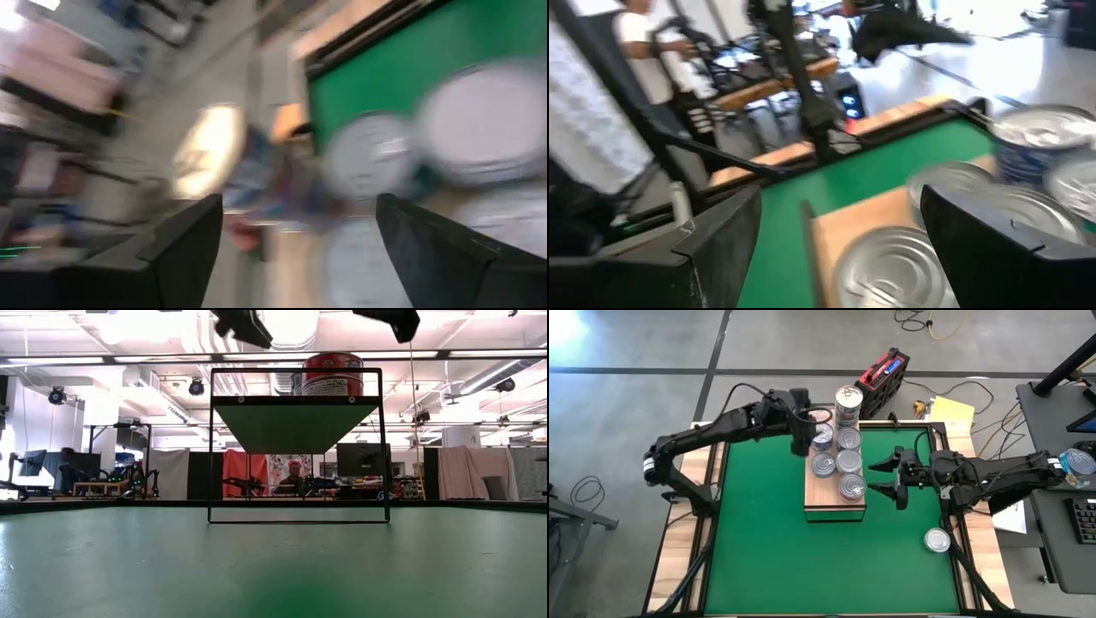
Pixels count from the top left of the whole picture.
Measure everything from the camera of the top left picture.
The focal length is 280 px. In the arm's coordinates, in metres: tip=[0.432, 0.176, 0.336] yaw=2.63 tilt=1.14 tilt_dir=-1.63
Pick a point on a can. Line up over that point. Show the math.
Can: at (371, 158)
Spot straight below the gripper: (423, 261)
Error right in the image ≈ -0.016 m
Error up in the image ≈ 0.088 m
Image right, in the arm's axes = (cos(yaw), sin(yaw)) = (cos(2.63), sin(2.63)) = (-0.872, 0.490)
Image up, in the arm's axes = (-sin(yaw), cos(yaw)) = (-0.490, -0.872)
Move = error right · image right + error up · image up = -0.016 · (-0.872, 0.490) + 0.088 · (-0.490, -0.872) = (-0.029, -0.085) m
Goal = tip + move = (0.432, 0.176) + (-0.029, -0.085) = (0.403, 0.091) m
Distance to move = √((-0.029)² + (-0.085)²) = 0.090 m
Lined up before the move (within 0.02 m)? 0.090 ≥ 0.02, so no
